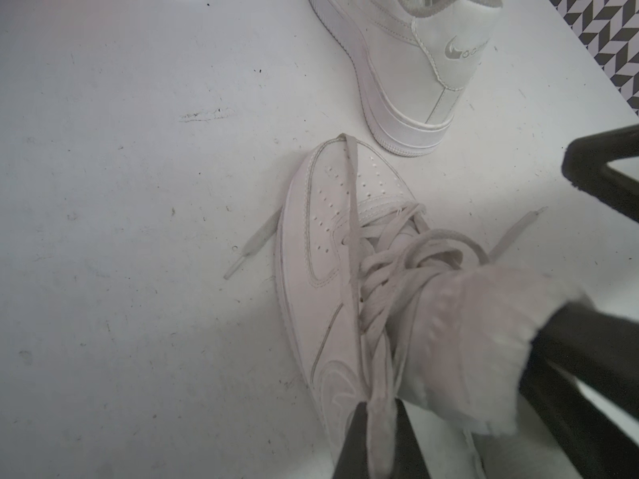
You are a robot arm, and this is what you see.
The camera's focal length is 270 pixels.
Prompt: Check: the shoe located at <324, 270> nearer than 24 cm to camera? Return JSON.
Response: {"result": true}

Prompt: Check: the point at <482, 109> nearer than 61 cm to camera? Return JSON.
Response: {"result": true}

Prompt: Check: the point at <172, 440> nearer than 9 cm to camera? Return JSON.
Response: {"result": false}

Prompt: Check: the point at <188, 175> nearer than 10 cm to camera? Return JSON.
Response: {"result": false}

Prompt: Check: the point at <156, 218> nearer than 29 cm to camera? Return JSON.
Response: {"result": true}

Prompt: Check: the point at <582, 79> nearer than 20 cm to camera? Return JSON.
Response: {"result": false}

